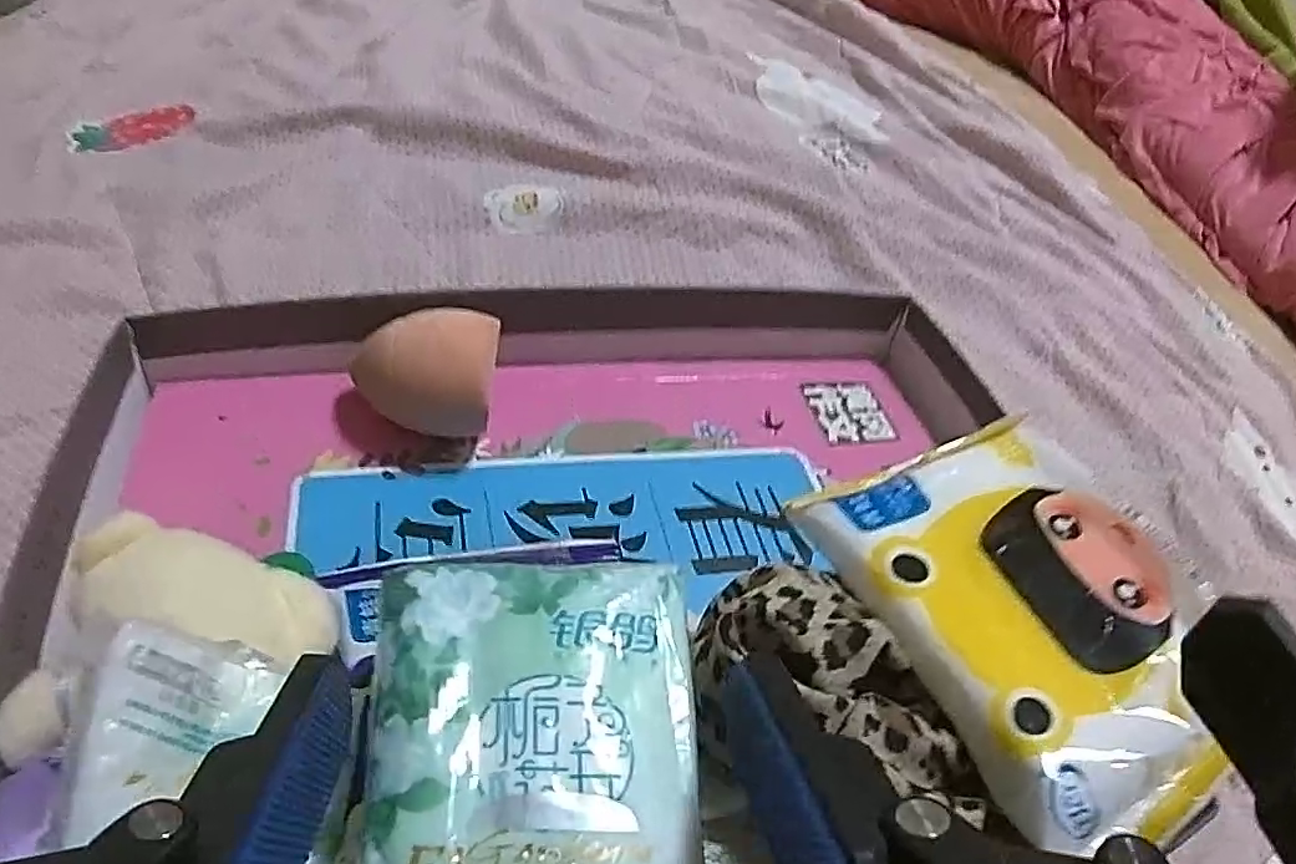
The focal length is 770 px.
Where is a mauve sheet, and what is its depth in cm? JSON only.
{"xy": [554, 123], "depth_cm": 38.8}
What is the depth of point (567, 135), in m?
0.382
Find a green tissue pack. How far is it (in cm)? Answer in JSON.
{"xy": [535, 783], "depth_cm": 10.4}
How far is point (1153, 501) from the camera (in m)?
0.250
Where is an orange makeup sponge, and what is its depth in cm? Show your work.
Pixel: (423, 379)
Edge pixels: (413, 429), (432, 309)
Span in pixels = √((432 - 413)² + (429 - 309)²) = 121 px
Real span ≈ 3.7 cm
Distance = focal length × real span / span in pixels = 770 × 3.7 / 121 = 23.5 cm
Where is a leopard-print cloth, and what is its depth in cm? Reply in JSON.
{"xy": [828, 684], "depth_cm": 12.5}
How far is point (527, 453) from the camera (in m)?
0.242
